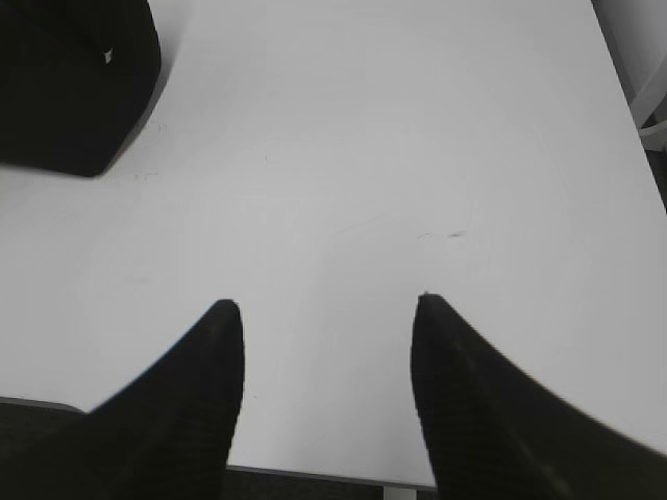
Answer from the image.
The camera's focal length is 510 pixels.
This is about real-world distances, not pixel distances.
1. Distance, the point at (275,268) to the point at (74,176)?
17.0 cm
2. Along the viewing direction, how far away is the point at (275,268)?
34.8 cm
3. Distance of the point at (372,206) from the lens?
37.7 cm
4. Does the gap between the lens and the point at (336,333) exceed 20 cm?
Yep
